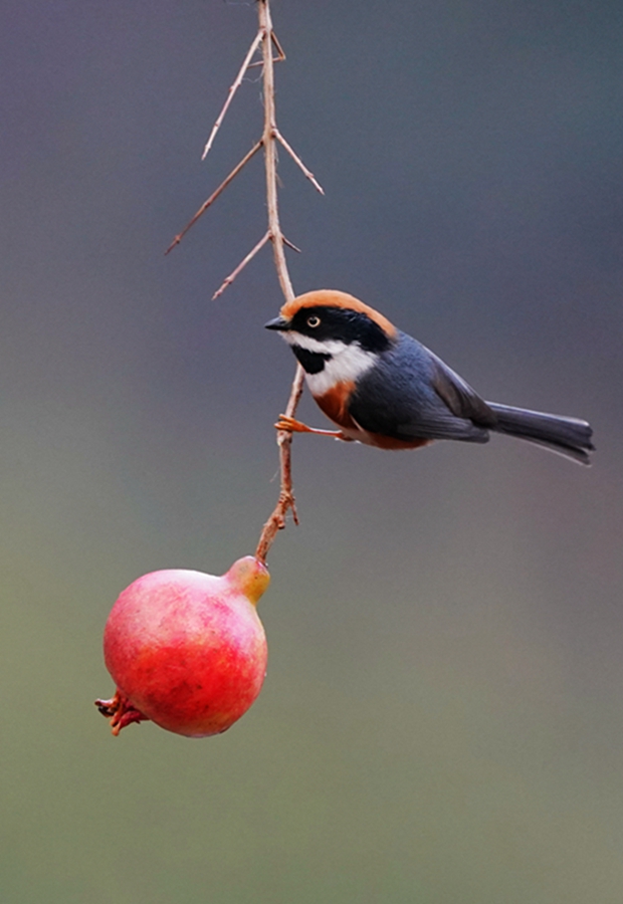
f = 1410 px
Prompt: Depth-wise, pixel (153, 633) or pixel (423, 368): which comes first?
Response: Pixel (153, 633)

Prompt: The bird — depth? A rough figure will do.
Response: 18 inches

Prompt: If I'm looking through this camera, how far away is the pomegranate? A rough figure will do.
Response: 14 inches

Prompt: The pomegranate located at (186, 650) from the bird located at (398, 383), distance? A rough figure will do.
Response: 5 inches

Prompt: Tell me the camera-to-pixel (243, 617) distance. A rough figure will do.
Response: 14 inches

